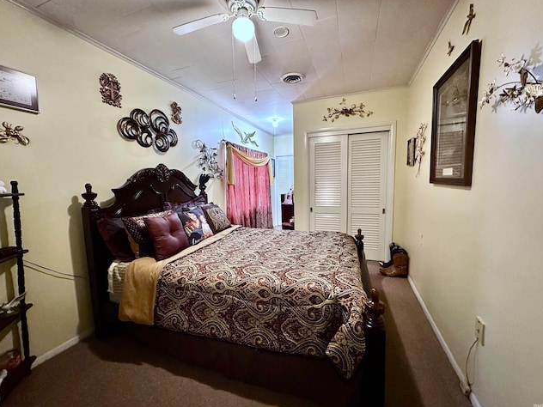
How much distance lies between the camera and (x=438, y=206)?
197 cm

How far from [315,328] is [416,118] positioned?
273 cm

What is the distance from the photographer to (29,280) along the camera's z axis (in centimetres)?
166

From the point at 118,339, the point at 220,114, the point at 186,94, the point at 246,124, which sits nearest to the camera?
the point at 118,339

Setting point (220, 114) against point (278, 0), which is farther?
point (220, 114)

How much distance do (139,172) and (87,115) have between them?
2.03 feet

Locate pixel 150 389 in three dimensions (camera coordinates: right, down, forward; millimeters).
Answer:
(-777, 1198, 1488)

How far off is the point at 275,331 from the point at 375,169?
9.76 ft

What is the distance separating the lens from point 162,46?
216cm

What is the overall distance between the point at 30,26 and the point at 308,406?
10.3 ft

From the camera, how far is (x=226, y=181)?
13.0 feet

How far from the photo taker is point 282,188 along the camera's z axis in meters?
6.73

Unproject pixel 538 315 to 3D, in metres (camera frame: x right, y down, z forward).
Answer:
(1.05, 0.44, 0.91)

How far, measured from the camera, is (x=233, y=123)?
168 inches

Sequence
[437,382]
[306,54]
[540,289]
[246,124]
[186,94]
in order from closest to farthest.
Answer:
1. [540,289]
2. [437,382]
3. [306,54]
4. [186,94]
5. [246,124]

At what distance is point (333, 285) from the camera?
134 cm

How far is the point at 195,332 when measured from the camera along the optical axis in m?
1.56

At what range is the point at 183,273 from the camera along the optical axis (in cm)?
163

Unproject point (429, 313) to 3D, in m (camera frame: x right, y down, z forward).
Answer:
(1.48, 1.03, 2.15)

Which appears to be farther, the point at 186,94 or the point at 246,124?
the point at 246,124

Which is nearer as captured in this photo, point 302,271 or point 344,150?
point 302,271

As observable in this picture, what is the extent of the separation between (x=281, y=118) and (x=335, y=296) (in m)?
4.06

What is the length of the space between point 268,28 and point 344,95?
6.42 feet
